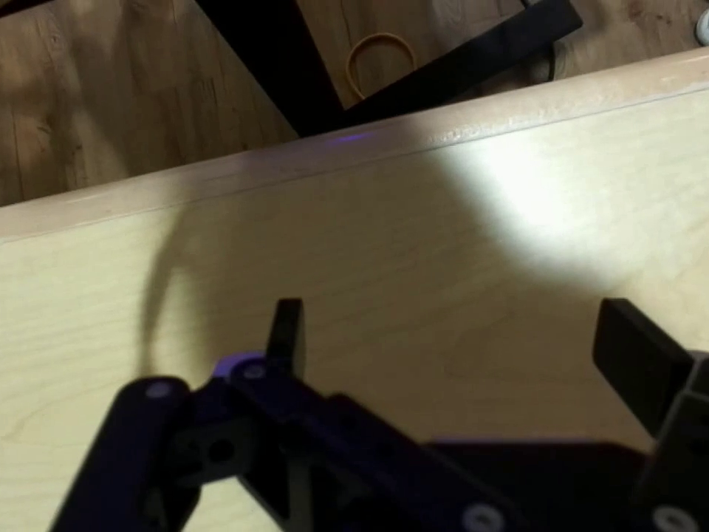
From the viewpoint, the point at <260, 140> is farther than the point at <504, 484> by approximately 95 cm.
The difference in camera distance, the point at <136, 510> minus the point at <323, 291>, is -20 cm.
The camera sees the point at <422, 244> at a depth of 27 cm.
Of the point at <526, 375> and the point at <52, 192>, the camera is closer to the point at <526, 375>.
